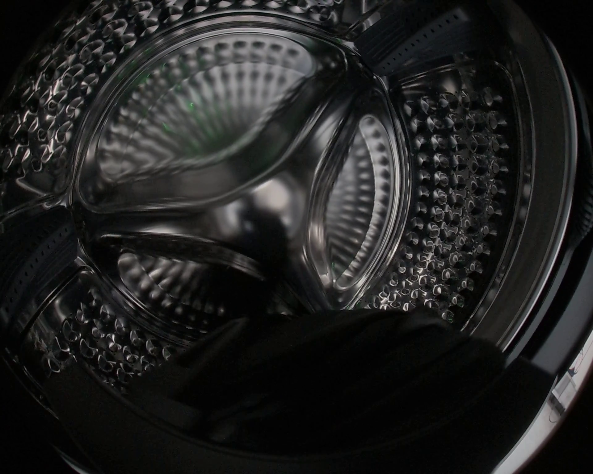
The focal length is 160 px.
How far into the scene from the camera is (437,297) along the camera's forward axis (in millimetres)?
188

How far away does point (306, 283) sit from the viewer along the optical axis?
0.218 meters

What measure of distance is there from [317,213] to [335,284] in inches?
5.94

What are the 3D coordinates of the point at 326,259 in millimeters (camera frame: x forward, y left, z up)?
(223, -43, -33)

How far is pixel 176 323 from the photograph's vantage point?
0.205 m

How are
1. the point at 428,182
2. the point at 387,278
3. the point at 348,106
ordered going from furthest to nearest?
the point at 387,278 > the point at 428,182 > the point at 348,106

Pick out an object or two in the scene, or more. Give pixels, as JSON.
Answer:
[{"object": "steel drum", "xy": [247, 154]}]

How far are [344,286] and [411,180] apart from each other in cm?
23.1

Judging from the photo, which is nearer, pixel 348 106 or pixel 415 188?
pixel 348 106

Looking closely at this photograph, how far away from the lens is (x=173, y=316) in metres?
0.201

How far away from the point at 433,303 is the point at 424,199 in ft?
0.559

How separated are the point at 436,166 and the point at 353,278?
0.827 ft

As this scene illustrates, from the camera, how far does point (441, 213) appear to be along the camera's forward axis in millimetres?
200

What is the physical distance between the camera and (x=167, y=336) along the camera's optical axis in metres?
0.188

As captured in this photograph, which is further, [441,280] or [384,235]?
[384,235]

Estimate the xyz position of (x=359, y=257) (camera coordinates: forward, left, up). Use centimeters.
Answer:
(32.1, -13.2, -4.4)

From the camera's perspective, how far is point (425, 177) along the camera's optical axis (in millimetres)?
210

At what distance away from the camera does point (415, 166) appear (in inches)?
8.60
